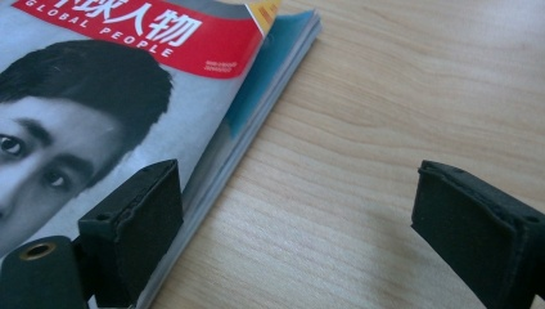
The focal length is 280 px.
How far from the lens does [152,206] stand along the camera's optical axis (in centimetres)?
7.1

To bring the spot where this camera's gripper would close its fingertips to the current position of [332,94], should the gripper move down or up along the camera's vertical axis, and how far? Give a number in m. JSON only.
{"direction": "up", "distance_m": 0.038}

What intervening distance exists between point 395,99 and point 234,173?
92 millimetres

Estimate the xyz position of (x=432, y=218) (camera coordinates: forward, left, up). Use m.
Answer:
(0.080, -0.046, -0.018)

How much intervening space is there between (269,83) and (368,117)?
53 mm

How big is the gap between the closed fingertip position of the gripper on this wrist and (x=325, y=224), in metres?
0.03

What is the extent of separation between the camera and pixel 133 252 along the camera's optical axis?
63 mm

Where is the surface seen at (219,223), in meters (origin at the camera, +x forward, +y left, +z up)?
(0.117, 0.022, -0.029)

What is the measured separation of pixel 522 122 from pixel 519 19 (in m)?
0.09

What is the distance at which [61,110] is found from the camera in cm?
14.2

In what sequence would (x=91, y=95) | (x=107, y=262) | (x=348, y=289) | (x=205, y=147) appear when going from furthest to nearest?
(x=91, y=95)
(x=205, y=147)
(x=348, y=289)
(x=107, y=262)

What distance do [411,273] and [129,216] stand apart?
10.0 centimetres

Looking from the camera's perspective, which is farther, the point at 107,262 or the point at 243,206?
the point at 243,206

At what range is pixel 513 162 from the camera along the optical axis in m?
0.13

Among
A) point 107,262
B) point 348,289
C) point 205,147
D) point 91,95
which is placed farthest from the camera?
point 91,95

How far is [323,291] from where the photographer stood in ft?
0.34

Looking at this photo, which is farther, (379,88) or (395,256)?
(379,88)

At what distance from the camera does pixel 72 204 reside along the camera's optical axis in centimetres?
11.6

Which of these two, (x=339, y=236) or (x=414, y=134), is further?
(x=414, y=134)

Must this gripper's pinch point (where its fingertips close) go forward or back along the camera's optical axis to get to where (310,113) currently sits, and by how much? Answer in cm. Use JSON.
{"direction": "forward", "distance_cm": 3.1}

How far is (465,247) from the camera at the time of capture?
0.07 meters

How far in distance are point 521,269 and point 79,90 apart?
18.8cm

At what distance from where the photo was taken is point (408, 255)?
0.11m

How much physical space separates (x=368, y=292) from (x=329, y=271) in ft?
0.05

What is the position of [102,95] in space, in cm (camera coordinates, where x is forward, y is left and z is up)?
(14.6, 8.9, 3.1)

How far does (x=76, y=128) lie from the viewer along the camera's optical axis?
5.33 inches

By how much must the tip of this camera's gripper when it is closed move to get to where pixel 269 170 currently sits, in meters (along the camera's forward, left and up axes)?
(0.016, 0.010, -0.001)
